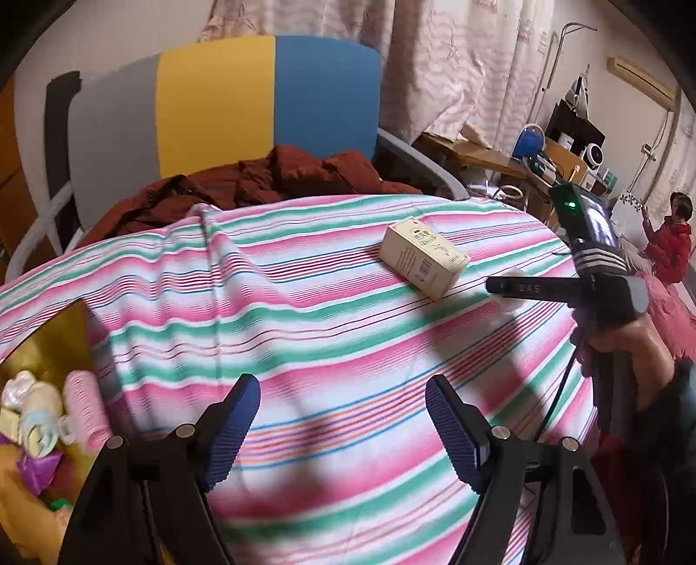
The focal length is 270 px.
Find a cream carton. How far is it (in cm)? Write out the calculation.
Pixel: (424, 259)
Opposite edges: (385, 230), (456, 282)
Apparent size = √((456 − 385)² + (282 − 230)²) = 88 px
Physical size ≈ 10.0 cm
Distance = focal length × physical size ÷ apparent size = 270 × 10.0 ÷ 88 = 30.7 cm
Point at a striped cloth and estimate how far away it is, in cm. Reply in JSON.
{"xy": [305, 330], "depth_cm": 24.2}
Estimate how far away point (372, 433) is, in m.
0.192
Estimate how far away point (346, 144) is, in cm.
80.7
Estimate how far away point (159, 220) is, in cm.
45.2
